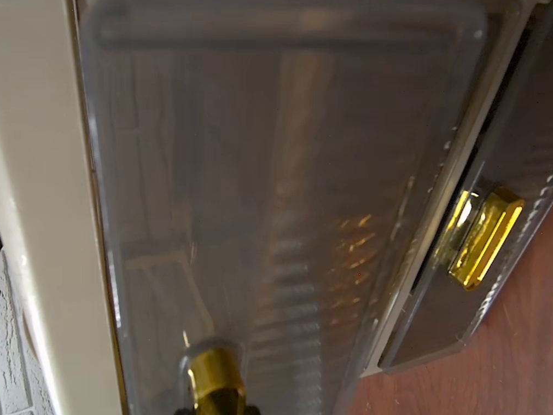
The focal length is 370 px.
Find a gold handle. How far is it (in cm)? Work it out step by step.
Location: (502, 207)
Edges: (459, 282), (510, 192)
Apparent span = sqrt((510 - 459)^2 + (282 - 192)^2) = 103 px
Physical span: about 4.2 cm
Distance = focal length * physical span / apparent span = 370 * 4.2 / 103 = 15.1 cm
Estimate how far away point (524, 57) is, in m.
0.118
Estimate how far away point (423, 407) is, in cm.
29.5
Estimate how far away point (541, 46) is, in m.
0.121
